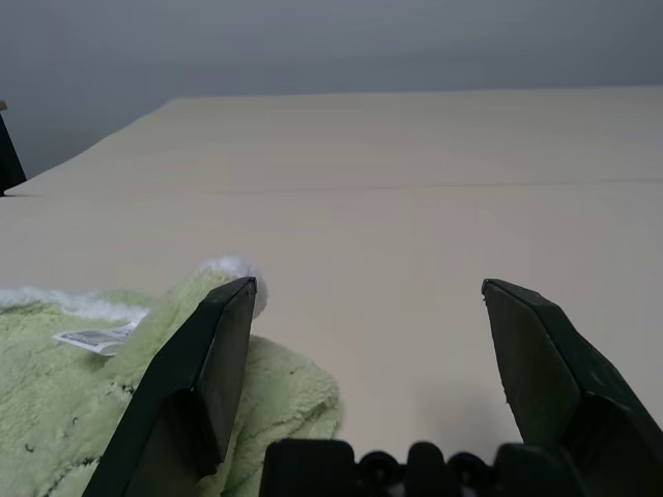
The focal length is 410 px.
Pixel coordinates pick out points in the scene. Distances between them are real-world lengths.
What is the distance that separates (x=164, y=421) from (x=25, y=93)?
102.6 cm

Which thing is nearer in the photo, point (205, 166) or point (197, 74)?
point (205, 166)

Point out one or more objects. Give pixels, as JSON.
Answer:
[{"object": "towel", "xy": [62, 415]}]

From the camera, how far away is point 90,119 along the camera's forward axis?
84.2 centimetres

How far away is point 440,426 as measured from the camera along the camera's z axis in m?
0.162

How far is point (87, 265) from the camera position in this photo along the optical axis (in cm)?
27.8

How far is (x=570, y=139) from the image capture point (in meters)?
0.507

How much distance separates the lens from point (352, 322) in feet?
0.718

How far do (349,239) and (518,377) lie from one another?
8.16 inches

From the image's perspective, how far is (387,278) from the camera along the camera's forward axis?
25.4cm

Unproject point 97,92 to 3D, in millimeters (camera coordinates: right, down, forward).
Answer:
(-473, -320, 813)

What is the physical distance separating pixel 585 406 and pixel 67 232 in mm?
364

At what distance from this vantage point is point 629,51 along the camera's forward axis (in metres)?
0.727

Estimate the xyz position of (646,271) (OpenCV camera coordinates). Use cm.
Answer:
(19.5, 1.3, 25.1)

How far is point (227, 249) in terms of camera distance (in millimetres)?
292

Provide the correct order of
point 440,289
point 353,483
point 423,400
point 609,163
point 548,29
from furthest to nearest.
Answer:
point 548,29, point 609,163, point 440,289, point 423,400, point 353,483

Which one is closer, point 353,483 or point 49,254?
point 353,483

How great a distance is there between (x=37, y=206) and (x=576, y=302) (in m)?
0.440
